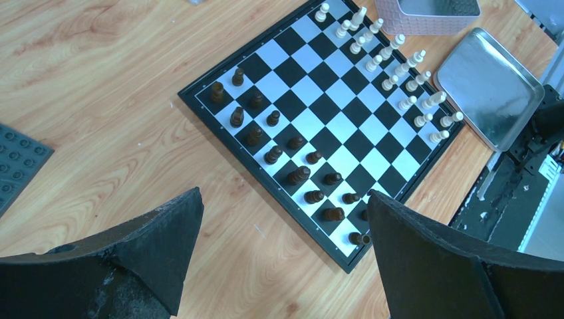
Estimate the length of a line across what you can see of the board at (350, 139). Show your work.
True span ≈ 31.3 cm
Opposite edges: (256, 38), (406, 199)
Span in pixels = √((406 - 256)² + (199 - 38)²) = 220 px
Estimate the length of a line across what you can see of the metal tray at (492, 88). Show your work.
True span ≈ 19.1 cm
Opposite edges: (451, 53), (525, 124)
Span in pixels = √((525 - 451)² + (124 - 53)²) = 103 px
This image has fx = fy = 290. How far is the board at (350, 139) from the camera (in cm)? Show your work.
Distance = focal length · true span / span in pixels = 290 · 31.3 / 220 = 41.3 cm
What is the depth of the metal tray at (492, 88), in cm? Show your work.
Distance = focal length · true span / span in pixels = 290 · 19.1 / 103 = 53.8 cm
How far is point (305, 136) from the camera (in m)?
0.39
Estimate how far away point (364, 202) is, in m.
0.39
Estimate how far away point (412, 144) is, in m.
0.43
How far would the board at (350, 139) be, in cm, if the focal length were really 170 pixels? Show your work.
Distance = focal length · true span / span in pixels = 170 · 31.3 / 220 = 24.2 cm
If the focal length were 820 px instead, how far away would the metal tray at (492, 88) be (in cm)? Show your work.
Distance = focal length · true span / span in pixels = 820 · 19.1 / 103 = 152.1 cm
